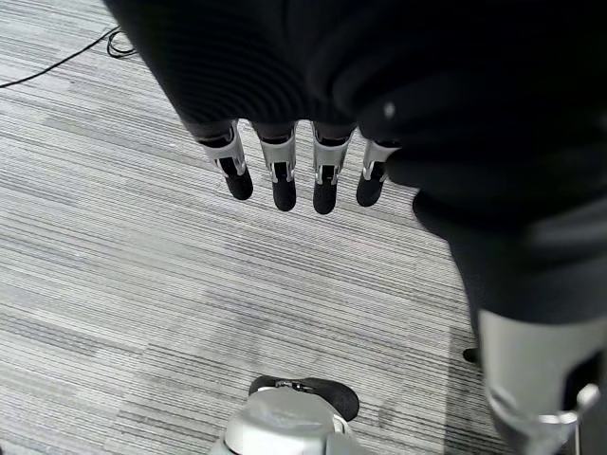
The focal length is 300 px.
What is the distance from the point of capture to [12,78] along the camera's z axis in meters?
0.710

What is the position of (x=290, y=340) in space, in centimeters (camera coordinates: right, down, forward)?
(-3.8, 17.1, 54.0)

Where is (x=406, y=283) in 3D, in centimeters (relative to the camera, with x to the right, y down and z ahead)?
(19.0, 7.6, 60.3)

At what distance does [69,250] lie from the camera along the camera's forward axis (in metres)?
0.551

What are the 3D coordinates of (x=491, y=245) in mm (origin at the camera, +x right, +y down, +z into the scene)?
(37, 0, 61)

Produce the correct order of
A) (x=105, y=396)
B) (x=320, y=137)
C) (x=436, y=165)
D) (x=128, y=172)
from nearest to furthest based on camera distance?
(x=436, y=165) → (x=320, y=137) → (x=105, y=396) → (x=128, y=172)

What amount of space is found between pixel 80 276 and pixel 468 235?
25.72 inches

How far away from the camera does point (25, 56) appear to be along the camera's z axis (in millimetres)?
733

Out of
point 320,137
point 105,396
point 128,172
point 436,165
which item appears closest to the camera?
point 436,165

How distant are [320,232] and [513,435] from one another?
533mm

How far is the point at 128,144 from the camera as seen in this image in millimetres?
639

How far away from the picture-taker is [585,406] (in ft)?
0.255

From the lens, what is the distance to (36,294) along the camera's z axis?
0.519 metres

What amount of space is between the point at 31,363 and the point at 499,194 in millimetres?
678

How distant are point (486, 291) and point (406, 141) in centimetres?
3.9

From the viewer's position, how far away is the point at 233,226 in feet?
1.965

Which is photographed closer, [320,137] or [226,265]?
[320,137]

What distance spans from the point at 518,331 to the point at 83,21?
45.66 inches

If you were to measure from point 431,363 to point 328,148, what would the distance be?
0.541 meters

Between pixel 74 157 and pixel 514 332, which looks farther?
pixel 74 157

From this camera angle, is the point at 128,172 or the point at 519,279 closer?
the point at 519,279

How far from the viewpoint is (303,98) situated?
77 millimetres

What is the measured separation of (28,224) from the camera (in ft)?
1.846
